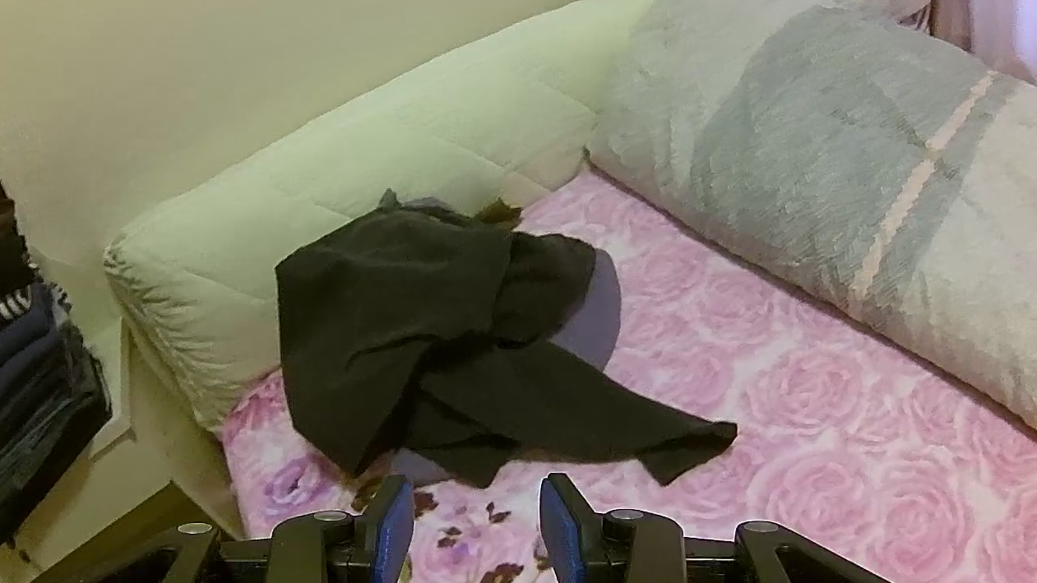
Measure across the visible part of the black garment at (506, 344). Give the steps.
Actual size ≈ 26.7 cm
Edge pixels: (494, 475), (517, 232)
Size in pixels = √((517 - 494)² + (475 - 232)²) = 244 px
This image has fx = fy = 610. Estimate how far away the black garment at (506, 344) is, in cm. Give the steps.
Distance from the camera = focal length × actual size / size in pixels = 610 × 26.7 / 244 = 66.8 cm
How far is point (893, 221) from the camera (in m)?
0.566
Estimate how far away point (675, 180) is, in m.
0.863
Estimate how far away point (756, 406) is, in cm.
61.0
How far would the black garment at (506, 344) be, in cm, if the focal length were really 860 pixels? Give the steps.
Distance from the camera = focal length × actual size / size in pixels = 860 × 26.7 / 244 = 94.1 cm
